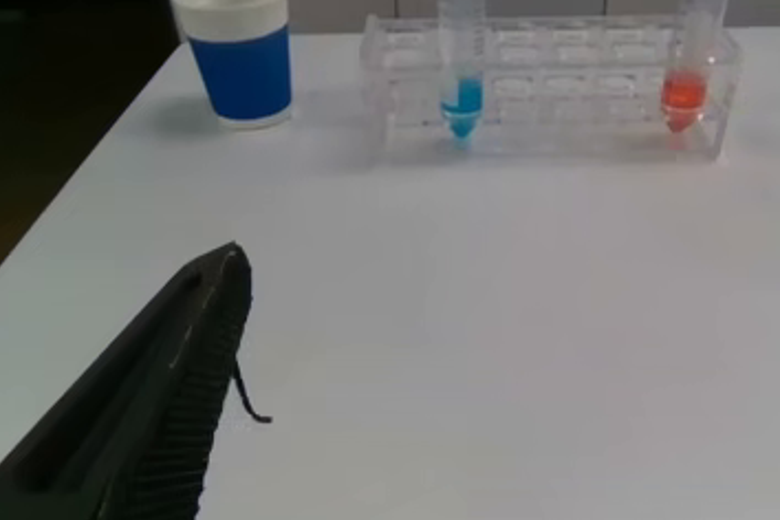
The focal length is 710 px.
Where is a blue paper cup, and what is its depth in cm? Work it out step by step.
Pixel: (230, 5)
Edge pixels: (192, 52), (286, 49)
Size in the image = sqrt((286 - 192)**2 + (52 - 49)**2) = 94 px
Actual size ~ 6.4 cm
Depth = focal length * actual size / size in the image = 710 * 6.4 / 94 = 48.3 cm
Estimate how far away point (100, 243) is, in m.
0.42
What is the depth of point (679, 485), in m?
0.29
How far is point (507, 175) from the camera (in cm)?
46.6
